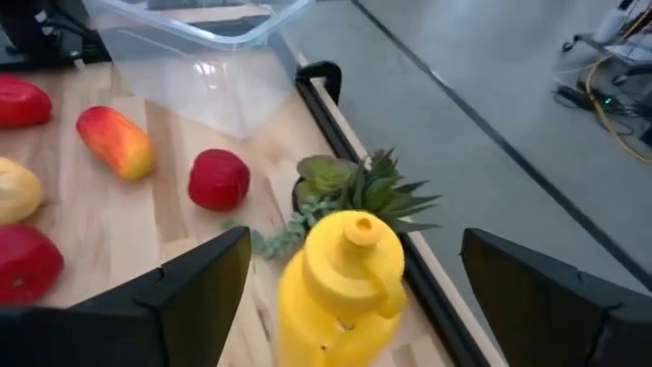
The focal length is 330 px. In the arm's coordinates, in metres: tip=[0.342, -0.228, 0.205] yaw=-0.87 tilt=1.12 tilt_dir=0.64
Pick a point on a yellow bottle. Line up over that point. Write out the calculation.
Yellow bottle: pixel (341, 275)
Going straight down, the gripper lands at: (336, 303)
Offset right in the picture ≈ 0.001 m
Offset up in the picture ≈ 0.009 m
Picture right, in the arm's axes = (cos(yaw), sin(yaw)) = (cos(-0.87), sin(-0.87)) = (0.645, -0.764)
Picture up, in the arm's axes = (-sin(yaw), cos(yaw)) = (0.764, 0.645)
Move = offset right * picture right + offset up * picture up = 0.001 * (0.645, -0.764) + 0.009 * (0.764, 0.645) = (0.008, 0.005) m
Goal = tip + move = (0.342, -0.228) + (0.008, 0.005) = (0.350, -0.223) m
Distance to move = sqrt(0.008^2 + 0.005^2) = 0.009 m
Already lined up (within 0.02 m)? 0.009 < 0.02, so yes
